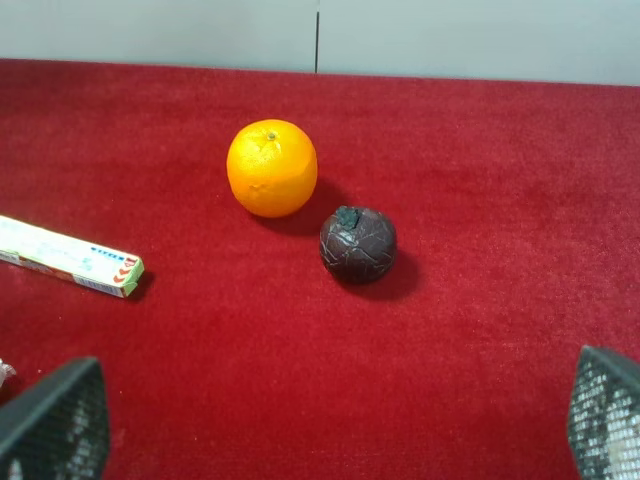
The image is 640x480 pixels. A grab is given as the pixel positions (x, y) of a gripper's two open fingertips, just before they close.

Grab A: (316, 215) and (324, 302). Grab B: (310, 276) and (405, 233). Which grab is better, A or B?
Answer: B

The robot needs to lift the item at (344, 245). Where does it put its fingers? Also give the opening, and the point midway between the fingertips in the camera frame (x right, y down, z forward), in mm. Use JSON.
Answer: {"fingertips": [[304, 247], [408, 262]], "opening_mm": 79, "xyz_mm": [26, 11, 462]}

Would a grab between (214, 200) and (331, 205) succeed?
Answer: No

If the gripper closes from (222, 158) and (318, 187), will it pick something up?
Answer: Yes

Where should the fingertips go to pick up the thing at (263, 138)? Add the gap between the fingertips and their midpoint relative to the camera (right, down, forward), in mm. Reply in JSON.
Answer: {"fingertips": [[215, 170], [327, 169]], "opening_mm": 90, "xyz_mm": [-40, -57, 492]}

